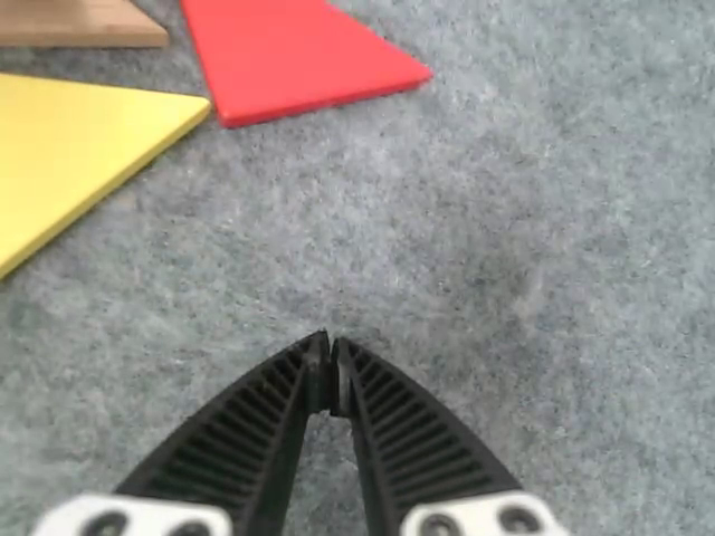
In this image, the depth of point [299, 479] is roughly 5 in.
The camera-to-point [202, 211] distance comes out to 6 in.
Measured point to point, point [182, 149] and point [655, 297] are 7 in apart.
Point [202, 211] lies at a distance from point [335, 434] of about 3 in.
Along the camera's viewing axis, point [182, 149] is 6 in out.
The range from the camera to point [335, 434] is 6 in.
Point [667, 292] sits 7 in from the camera.
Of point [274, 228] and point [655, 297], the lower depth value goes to point [274, 228].
